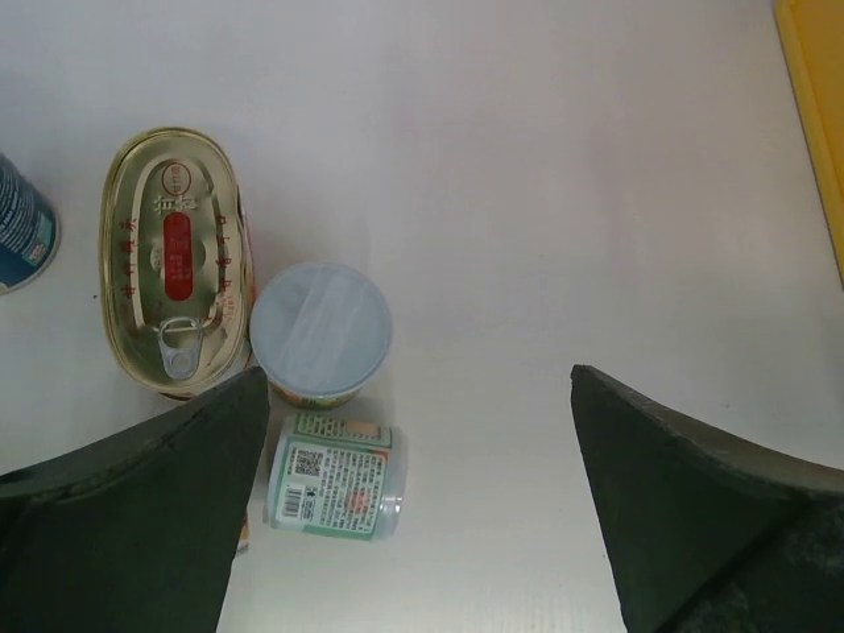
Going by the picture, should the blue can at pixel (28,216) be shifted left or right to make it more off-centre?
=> left
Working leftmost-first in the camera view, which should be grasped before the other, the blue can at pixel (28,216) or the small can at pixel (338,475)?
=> the blue can
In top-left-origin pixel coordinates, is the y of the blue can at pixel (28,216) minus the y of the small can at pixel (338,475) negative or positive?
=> negative
